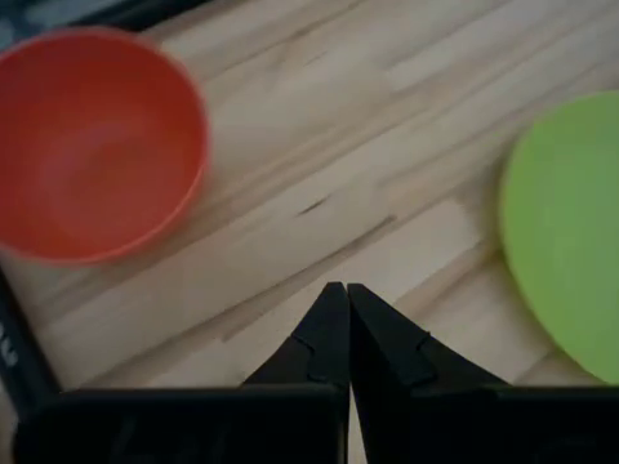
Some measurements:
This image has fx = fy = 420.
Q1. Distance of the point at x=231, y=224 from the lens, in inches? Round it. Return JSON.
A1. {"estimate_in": 12}

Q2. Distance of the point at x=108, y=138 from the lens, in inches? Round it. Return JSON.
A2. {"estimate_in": 13}

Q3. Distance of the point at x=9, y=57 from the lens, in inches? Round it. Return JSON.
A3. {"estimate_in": 11}

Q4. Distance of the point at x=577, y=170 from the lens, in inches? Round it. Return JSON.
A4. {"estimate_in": 13}

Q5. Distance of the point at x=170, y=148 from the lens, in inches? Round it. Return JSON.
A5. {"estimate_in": 13}

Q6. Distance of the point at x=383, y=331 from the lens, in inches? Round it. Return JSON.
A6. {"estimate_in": 3}

